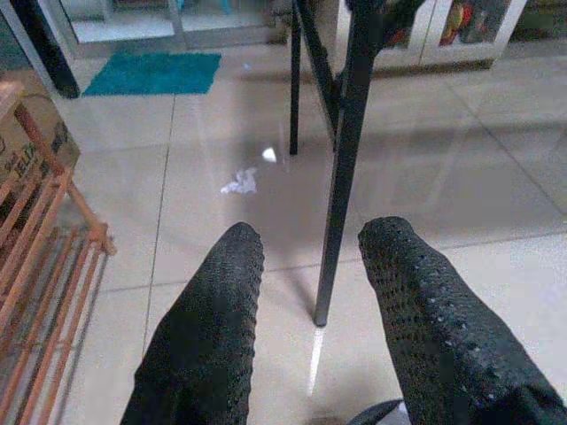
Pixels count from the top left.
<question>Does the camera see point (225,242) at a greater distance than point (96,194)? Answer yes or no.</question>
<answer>no</answer>
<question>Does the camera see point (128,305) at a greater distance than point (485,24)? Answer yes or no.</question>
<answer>no</answer>
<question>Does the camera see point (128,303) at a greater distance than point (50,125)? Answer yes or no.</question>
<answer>no</answer>
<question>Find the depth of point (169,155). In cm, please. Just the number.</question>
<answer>107.4</answer>
